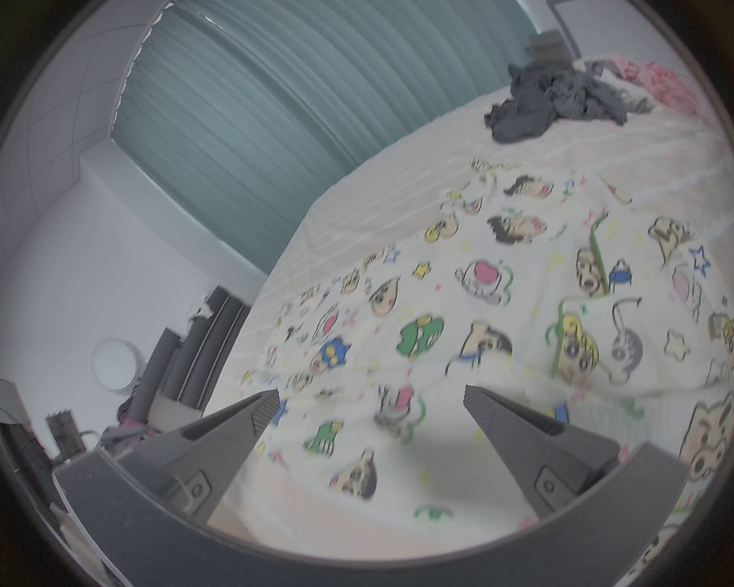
### Who is nearer to the camera, the point at 507,241 or the point at 406,119?
The point at 507,241.

### What is the depth value of the point at 205,189?
Around 1.38 m.

### Say the depth of the point at 231,317.
Around 1.73 m.

### How much farther than the point at 281,426 is the point at 331,169 from the camera?
Around 1.13 m.

### Along the viewing direction, how far away is the point at 210,307?
Around 1.62 m.

